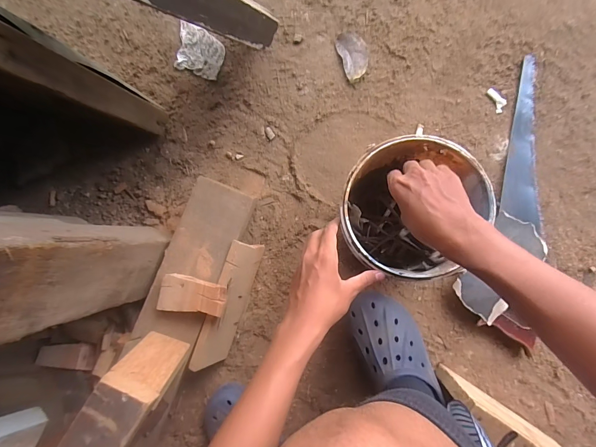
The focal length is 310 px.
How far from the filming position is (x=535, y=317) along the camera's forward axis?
0.269 m

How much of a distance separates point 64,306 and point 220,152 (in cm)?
36.9

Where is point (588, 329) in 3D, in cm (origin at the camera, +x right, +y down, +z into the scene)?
(22.3, 8.2, 24.1)

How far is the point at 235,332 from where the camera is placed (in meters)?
0.592

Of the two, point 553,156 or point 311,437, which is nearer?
point 311,437

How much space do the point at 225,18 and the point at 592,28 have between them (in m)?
0.623

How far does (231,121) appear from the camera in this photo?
0.625 meters

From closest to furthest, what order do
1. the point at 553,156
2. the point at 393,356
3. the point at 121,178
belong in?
the point at 393,356
the point at 553,156
the point at 121,178

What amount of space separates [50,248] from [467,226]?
422 millimetres

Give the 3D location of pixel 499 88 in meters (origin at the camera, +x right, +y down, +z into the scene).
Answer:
(0.357, -0.239, 0.558)

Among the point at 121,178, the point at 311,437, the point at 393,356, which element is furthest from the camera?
the point at 121,178

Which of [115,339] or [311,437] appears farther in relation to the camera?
[115,339]

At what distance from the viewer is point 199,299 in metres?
0.499

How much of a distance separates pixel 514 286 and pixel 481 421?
231 millimetres

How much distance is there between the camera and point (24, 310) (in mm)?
323

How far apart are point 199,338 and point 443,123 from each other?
0.568 metres

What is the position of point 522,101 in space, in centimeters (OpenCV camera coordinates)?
(39.1, -21.2, 54.9)

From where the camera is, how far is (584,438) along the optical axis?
1.706 ft

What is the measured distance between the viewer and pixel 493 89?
55.8 cm

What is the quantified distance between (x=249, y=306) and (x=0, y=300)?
0.370 meters

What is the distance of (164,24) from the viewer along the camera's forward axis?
640mm

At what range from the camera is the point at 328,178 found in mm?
596
